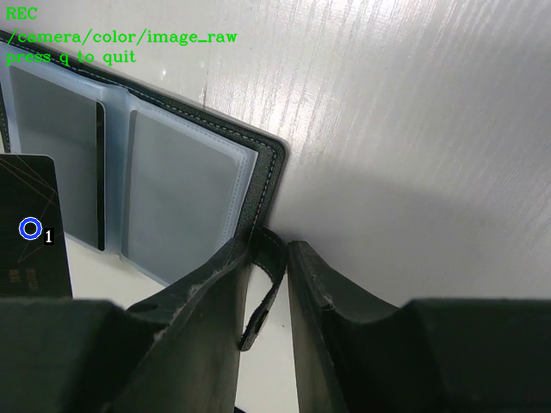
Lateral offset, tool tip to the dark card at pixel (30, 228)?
99 millimeters to the left

